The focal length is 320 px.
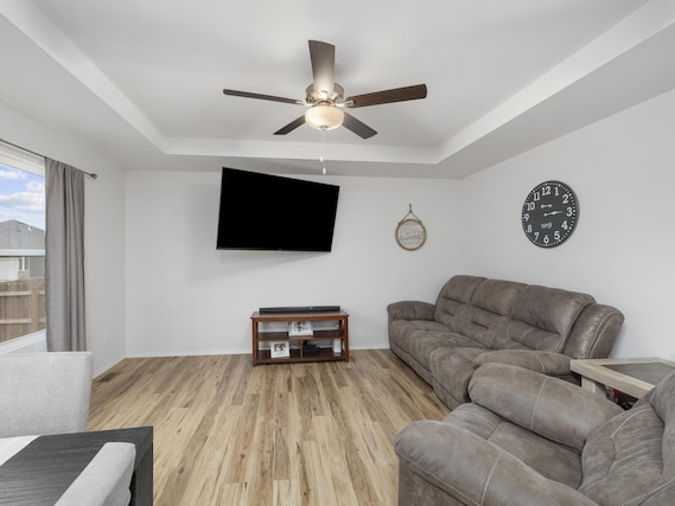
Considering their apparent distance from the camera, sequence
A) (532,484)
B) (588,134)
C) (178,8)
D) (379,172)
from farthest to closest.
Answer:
(379,172) > (588,134) > (178,8) > (532,484)

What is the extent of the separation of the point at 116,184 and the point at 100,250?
0.83 metres

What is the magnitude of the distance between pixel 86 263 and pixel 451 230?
4.33 metres

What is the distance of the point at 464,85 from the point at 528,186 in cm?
144

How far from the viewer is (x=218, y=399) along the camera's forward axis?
9.01 feet

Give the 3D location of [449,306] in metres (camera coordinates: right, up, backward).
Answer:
(1.30, -0.62, -3.77)

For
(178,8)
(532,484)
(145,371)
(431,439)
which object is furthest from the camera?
(145,371)

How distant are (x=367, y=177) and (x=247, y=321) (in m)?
2.46

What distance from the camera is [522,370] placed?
1756 mm

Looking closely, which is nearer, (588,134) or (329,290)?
(588,134)

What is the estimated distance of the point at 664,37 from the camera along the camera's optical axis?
1622 millimetres

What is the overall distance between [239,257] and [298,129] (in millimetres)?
1791

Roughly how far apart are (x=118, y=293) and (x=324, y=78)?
3.42 m

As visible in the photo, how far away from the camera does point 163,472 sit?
181cm

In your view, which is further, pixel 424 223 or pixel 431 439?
pixel 424 223

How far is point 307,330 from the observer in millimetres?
3823

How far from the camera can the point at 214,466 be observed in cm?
188

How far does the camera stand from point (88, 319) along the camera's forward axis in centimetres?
309

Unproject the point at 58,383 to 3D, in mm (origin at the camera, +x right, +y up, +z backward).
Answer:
(-1086, -508, -1194)

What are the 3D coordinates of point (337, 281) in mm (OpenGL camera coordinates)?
(-7, -377, -4222)

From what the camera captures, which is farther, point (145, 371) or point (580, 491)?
point (145, 371)

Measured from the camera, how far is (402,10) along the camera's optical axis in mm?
1648

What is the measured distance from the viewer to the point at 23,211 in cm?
243
